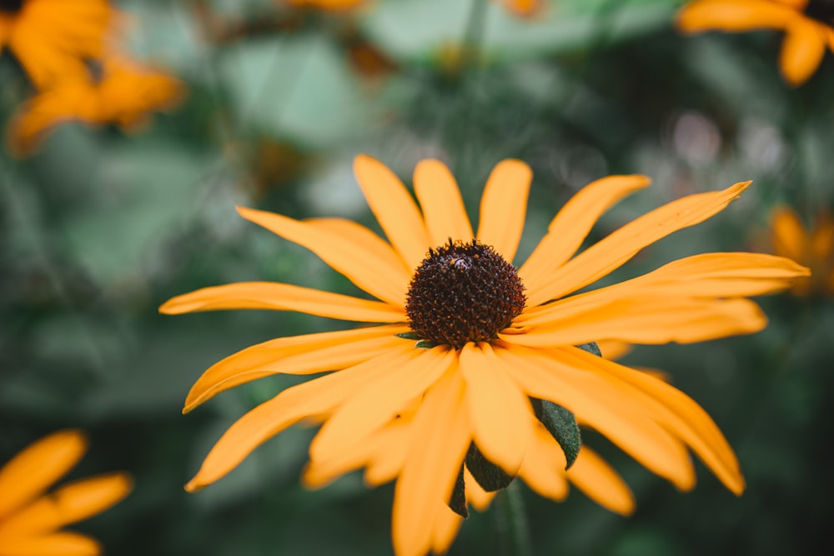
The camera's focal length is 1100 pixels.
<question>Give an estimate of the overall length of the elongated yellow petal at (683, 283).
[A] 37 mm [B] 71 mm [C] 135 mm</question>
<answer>[A]</answer>
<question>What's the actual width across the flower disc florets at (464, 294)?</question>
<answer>15 mm</answer>
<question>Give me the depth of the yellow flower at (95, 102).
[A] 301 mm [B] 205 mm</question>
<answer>[A]</answer>
